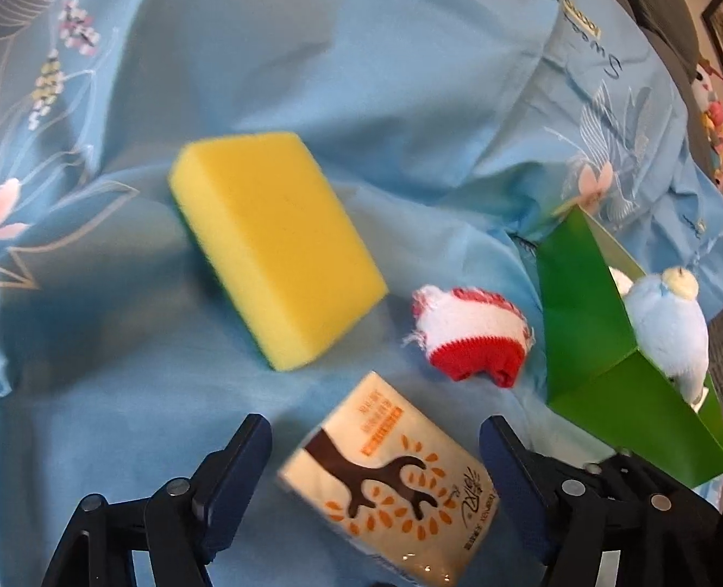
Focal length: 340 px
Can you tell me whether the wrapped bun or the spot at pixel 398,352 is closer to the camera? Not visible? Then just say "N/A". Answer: N/A
Is a cream tissue pack in the frame? Answer: Yep
Give a pixel on the green box, and its distance along the optical axis in inches. Not visible? Then just say "N/A". Answer: 598,351, 6 inches
Where in the image do you see the light blue flowered cloth, and how far from the camera (in inches)? Not visible? Then just say "N/A". Answer: 381,94, 7 inches
